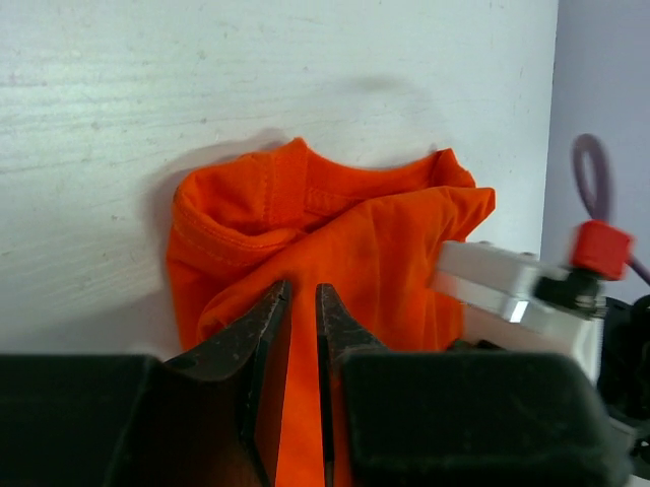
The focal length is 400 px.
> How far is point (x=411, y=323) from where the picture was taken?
It's about 22.2 cm away.
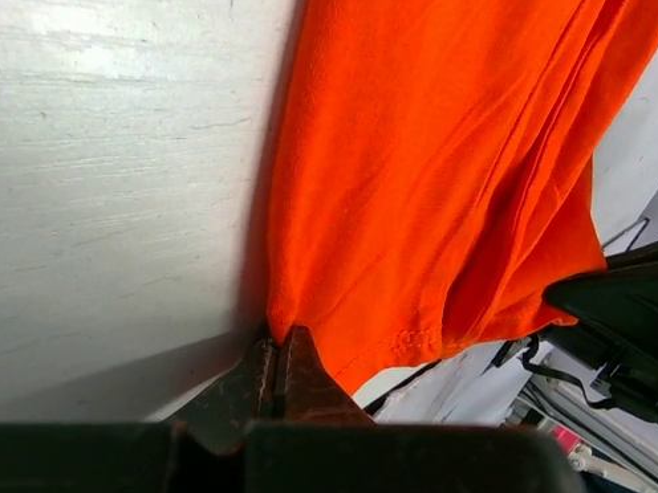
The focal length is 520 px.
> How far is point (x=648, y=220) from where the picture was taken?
It's about 70.7 cm away.
